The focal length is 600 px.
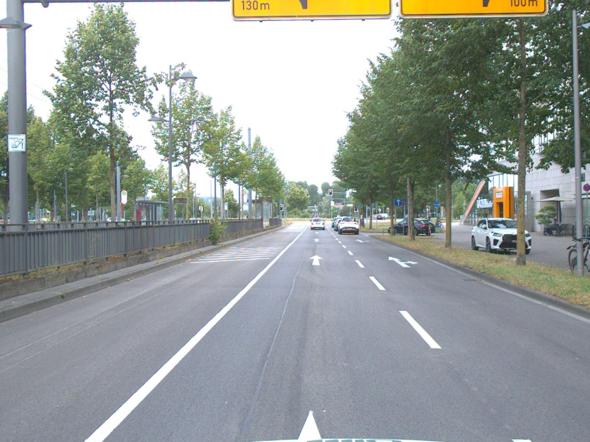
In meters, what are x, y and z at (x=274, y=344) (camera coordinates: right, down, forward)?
(-0.24, 1.42, 7.24)

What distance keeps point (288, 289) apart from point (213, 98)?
17.0 m

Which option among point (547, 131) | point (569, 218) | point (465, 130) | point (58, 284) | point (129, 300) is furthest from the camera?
point (569, 218)

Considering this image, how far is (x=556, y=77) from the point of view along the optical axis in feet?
53.2

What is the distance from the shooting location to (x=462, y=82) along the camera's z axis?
742 inches

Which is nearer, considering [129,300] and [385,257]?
[129,300]

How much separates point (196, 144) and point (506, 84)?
14941 millimetres

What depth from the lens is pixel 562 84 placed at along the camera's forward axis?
15.8 metres

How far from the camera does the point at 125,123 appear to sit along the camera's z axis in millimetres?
17693

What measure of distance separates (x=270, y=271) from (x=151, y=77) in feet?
21.0

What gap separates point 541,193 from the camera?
5005 cm

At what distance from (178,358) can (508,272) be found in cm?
1064

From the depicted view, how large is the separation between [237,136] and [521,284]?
26.5 m

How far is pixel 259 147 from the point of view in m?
57.7

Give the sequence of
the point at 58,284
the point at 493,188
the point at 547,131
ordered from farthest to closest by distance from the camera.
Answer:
1. the point at 493,188
2. the point at 547,131
3. the point at 58,284

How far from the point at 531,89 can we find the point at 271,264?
31.7 feet

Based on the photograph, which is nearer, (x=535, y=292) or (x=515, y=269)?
(x=535, y=292)

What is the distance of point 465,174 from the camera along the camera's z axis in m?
26.7

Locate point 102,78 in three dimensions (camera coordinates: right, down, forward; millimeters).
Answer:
(-5280, -3733, 16709)

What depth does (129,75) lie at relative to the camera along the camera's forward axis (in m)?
16.9

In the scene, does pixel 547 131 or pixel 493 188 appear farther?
pixel 493 188

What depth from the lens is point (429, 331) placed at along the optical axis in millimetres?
8107

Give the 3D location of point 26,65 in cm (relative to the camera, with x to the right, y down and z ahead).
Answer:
(-500, -278, 1144)
